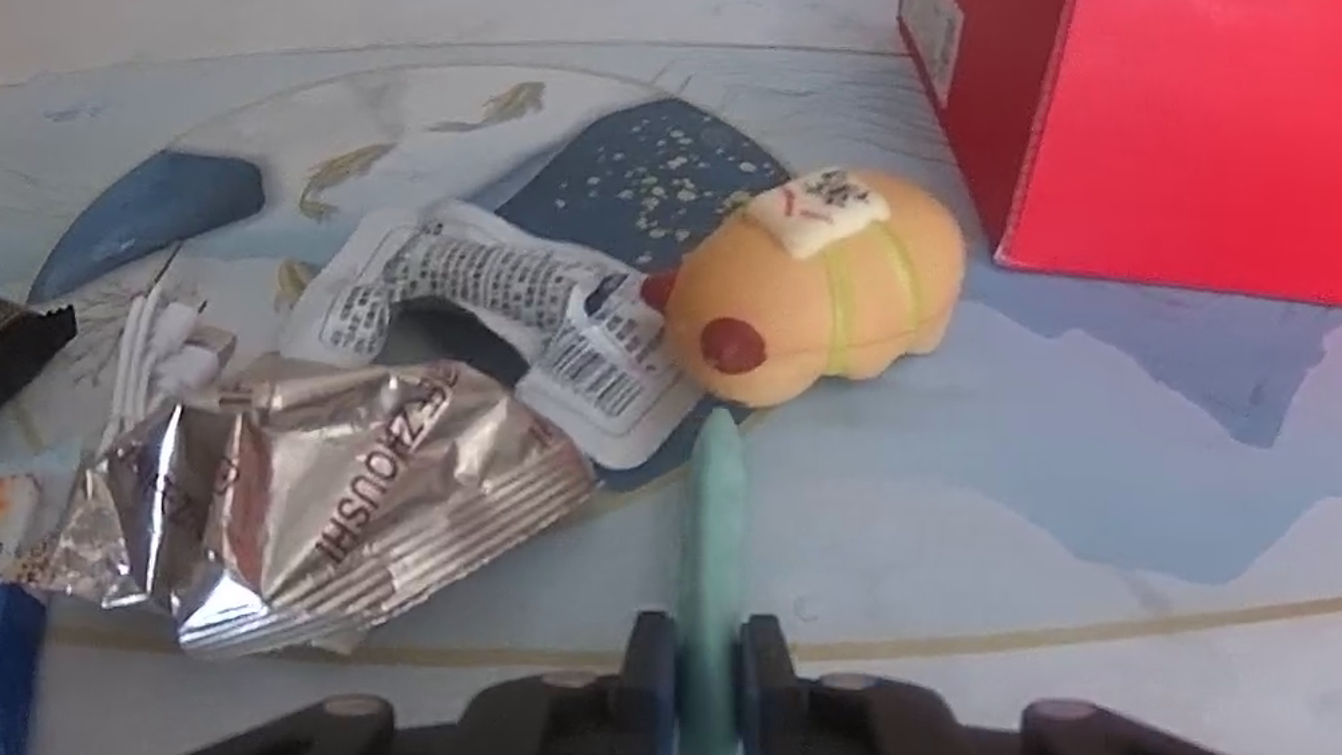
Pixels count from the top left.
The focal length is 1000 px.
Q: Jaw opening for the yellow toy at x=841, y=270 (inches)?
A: Roughly 1.8 inches.
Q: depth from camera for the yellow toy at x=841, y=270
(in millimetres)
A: Roughly 206 millimetres.
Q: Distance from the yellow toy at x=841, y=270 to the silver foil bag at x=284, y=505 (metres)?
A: Roughly 0.120 metres.
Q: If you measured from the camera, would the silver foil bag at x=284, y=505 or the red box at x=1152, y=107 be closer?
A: The silver foil bag.
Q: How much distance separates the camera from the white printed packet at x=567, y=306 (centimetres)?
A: Roughly 22.7 centimetres.
